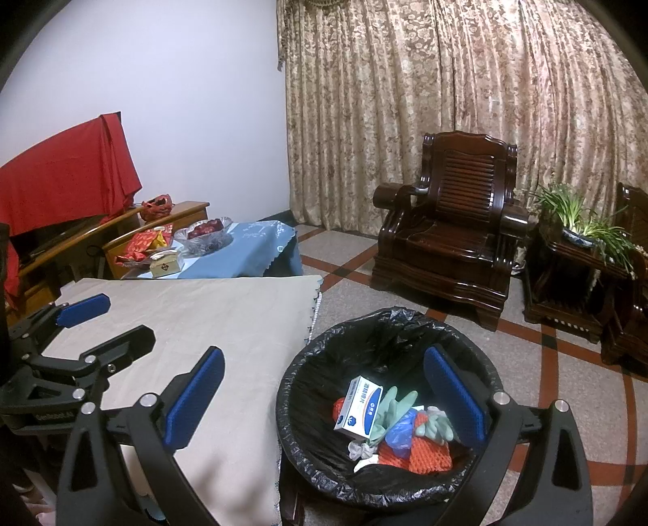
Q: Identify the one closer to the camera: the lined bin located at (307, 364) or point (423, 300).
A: lined bin located at (307, 364)
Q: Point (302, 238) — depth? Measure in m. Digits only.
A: 2.4
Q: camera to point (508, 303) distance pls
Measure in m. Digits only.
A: 1.2
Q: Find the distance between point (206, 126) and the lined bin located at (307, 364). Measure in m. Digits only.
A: 2.2
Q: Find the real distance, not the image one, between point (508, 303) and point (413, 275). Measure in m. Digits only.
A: 0.7
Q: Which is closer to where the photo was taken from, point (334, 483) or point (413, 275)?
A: point (334, 483)
